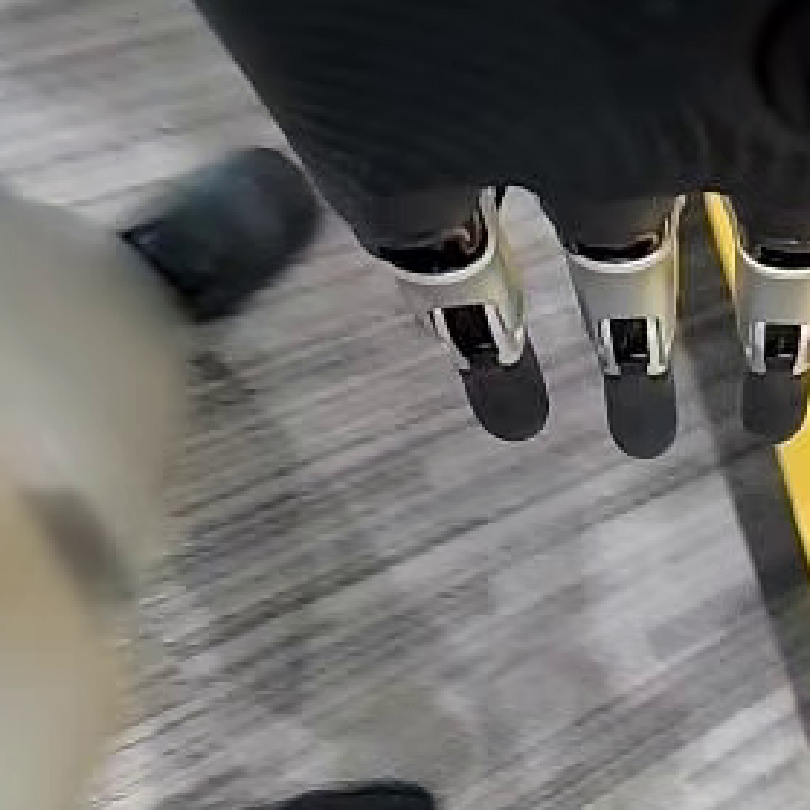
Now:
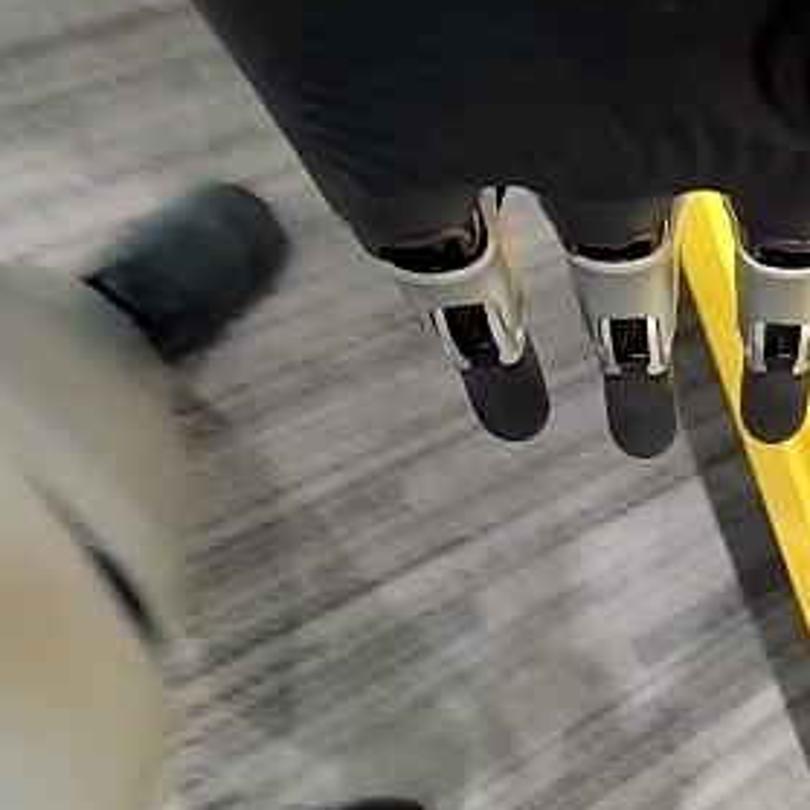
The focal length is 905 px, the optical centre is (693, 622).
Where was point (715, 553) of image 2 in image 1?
[734, 549]
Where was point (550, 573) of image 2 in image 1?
[567, 560]
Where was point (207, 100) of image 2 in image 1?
hidden
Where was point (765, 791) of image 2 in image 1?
[772, 793]
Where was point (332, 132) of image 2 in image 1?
on the gripper
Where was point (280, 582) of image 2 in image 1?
[296, 555]
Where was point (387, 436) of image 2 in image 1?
[411, 413]
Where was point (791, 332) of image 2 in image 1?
on the gripper
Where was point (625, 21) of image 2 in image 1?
on the gripper
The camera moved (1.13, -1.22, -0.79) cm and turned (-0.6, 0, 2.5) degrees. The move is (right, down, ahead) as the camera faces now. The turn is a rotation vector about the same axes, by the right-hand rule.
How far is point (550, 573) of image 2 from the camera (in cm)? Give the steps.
Match in image 1: (567, 560)
Lens distortion: small
Without the rotation = (567, 560) rotated by (0.6, 0, -2.5) degrees = (564, 556)
Disparity in y = 556 - 573 = -17 px
Pixels from centre = 556 - 622 = -66 px
Depth = (focal length × move down - pixels from centre × move ahead) / disparity = (905 × (-1.22) - (-66) × (-0.79)) / (-17) = (-1104.1 - 52.14) / (-17) = -1156.24 / (-17) = 68.0 cm
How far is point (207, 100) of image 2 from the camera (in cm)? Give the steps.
Match in image 1: hidden, so can't triangulate
Depth by eye ≈ 52.2 cm
